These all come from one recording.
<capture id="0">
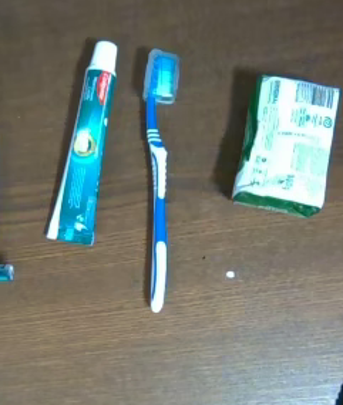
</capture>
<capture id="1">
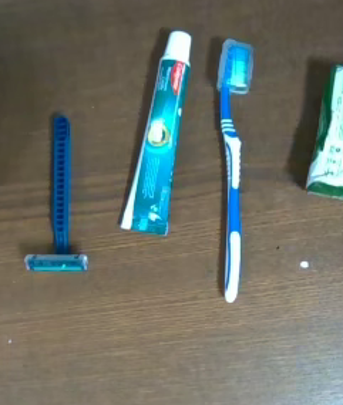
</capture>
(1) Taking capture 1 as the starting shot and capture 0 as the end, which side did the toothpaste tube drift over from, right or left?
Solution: right
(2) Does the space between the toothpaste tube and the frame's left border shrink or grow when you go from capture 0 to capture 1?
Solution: grow
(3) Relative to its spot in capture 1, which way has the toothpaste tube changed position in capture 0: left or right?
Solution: left
